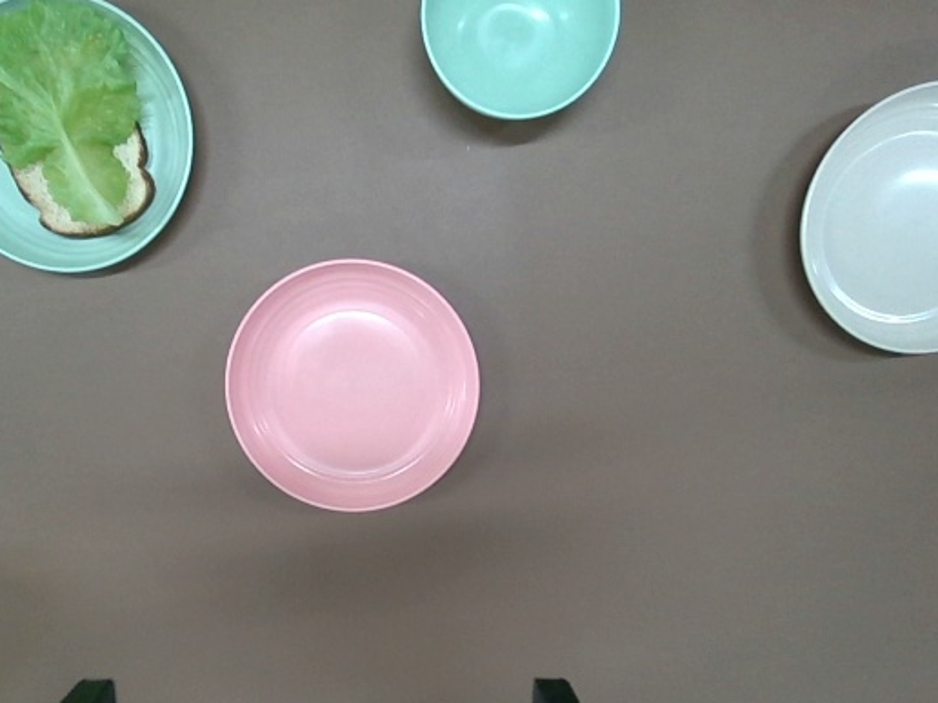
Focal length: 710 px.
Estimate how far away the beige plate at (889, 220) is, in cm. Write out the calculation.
Actual span ≈ 17.4 cm
Edges: (873, 106), (873, 346)
Span in the image = 346 − 106 = 240 px
Distance from the camera = focal length × actual span / span in the image = 710 × 17.4 / 240 = 51.5 cm
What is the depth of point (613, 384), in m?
0.567
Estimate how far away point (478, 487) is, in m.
0.584
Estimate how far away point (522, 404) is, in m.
0.572
